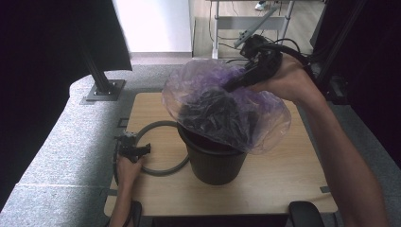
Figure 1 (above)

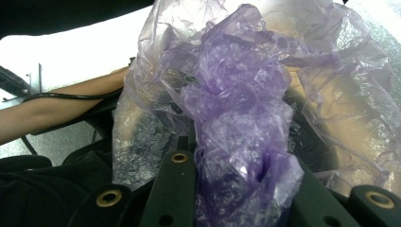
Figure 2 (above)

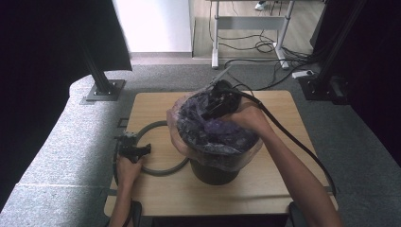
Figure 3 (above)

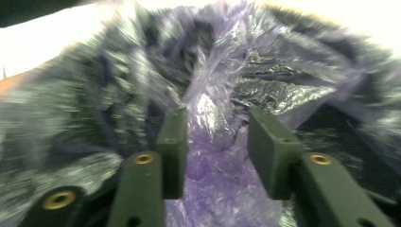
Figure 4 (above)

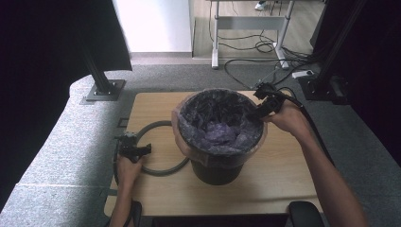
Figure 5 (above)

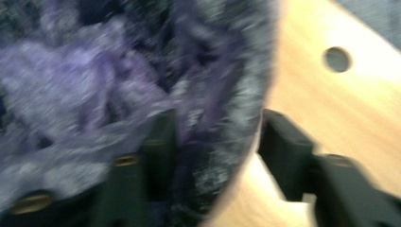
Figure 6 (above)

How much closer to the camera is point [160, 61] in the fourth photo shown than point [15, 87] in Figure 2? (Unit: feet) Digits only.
3.8
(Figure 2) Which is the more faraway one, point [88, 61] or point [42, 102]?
point [88, 61]
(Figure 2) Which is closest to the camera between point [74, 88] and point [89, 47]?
point [74, 88]
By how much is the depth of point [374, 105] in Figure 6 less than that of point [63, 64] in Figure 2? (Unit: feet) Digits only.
3.5
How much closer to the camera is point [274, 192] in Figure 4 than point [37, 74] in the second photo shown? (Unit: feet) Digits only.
4.3
